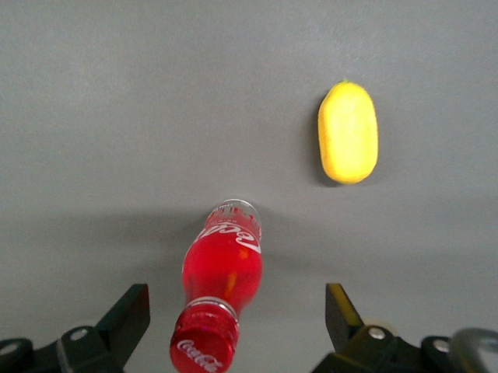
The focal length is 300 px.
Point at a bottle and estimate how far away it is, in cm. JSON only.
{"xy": [225, 269], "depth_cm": 16.5}
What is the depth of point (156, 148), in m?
0.28
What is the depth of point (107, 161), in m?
0.29
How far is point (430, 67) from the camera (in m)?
0.27
